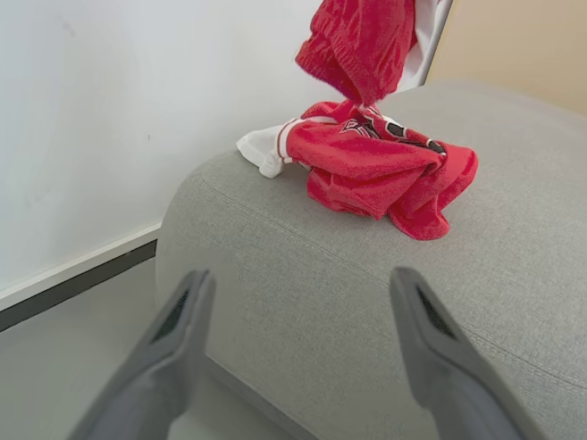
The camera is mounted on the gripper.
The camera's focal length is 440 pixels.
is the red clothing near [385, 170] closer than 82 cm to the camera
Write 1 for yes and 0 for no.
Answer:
1
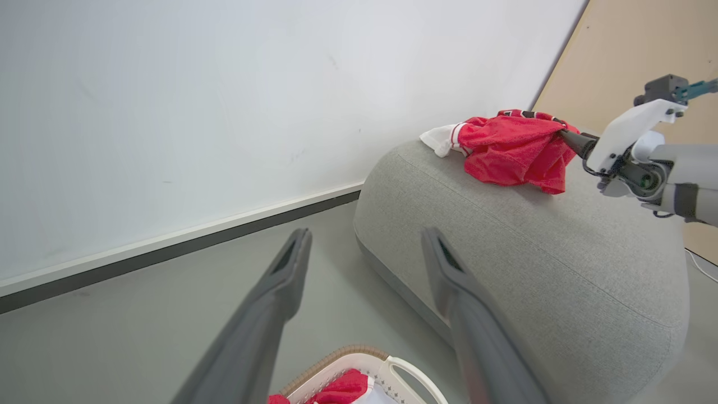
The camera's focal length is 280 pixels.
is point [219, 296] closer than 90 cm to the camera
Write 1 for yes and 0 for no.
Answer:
1
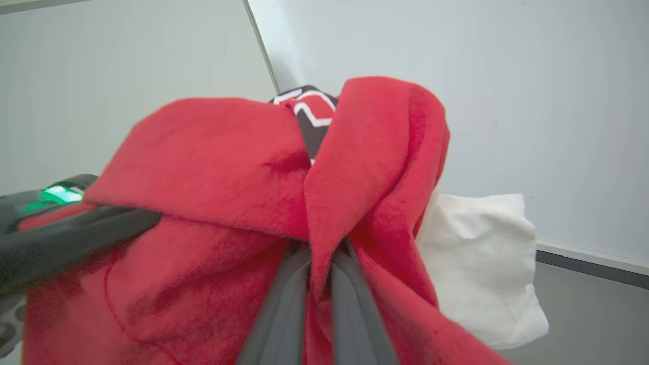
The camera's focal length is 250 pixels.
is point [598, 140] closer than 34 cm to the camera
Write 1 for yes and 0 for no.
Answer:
0
